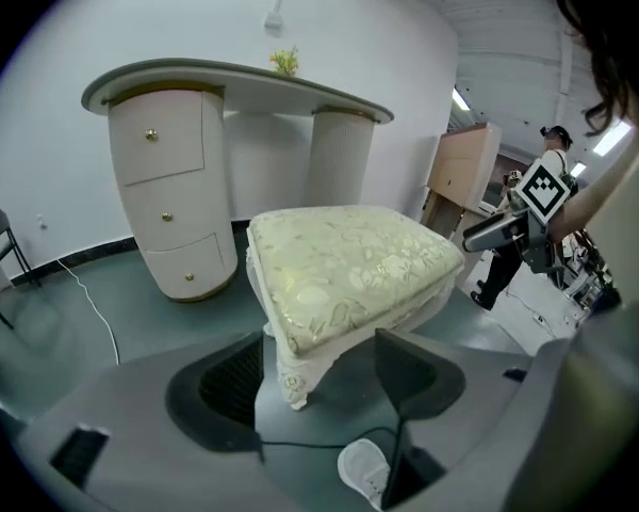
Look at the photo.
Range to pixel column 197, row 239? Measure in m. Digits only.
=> 0.465
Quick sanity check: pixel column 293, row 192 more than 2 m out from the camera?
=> No.
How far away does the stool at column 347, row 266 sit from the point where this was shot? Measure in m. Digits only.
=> 0.157
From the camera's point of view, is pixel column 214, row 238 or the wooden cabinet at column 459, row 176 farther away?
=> wooden cabinet at column 459, row 176
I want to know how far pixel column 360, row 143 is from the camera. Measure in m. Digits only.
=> 0.588
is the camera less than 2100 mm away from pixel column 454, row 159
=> Yes.
